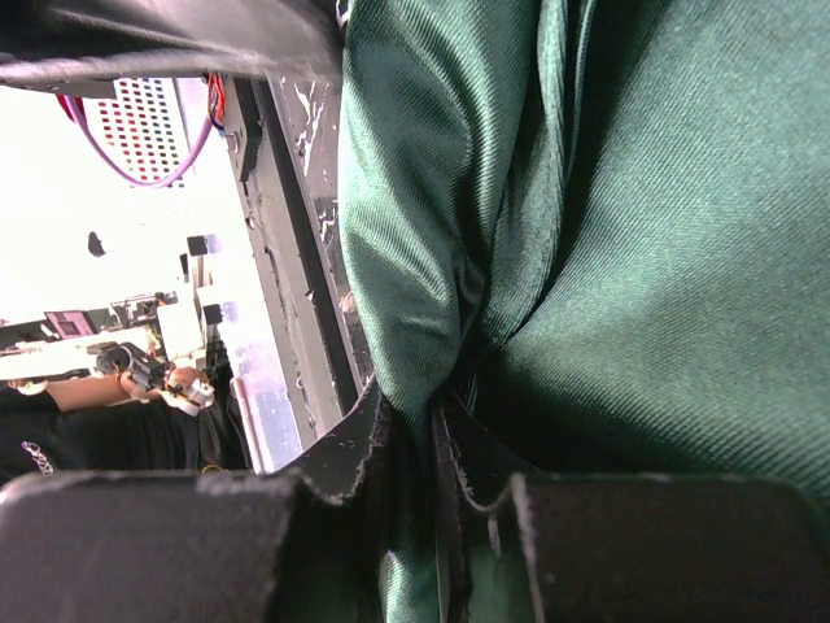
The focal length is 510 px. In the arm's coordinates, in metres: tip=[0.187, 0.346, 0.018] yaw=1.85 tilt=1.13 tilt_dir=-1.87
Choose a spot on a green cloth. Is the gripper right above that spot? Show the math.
Green cloth: at (586, 187)
Going straight down, the gripper lands at: (446, 374)
Offset right in the image: about 0.049 m
Offset up in the image: about 0.060 m
Image right, in the arm's axes = (cos(yaw), sin(yaw)) = (cos(1.85), sin(1.85)) = (-0.276, 0.961)
Image up, in the arm's axes = (-sin(yaw), cos(yaw)) = (-0.961, -0.276)
Move = offset right * image right + offset up * image up = 0.049 * (-0.276, 0.961) + 0.060 * (-0.961, -0.276) = (-0.071, 0.031) m
Goal = tip + move = (0.187, 0.346) + (-0.071, 0.031) = (0.116, 0.377) m
Length of the move = sqrt((-0.071)^2 + 0.031^2) = 0.077 m
Lined up (within 0.02 m)? 0.077 >= 0.02, so no
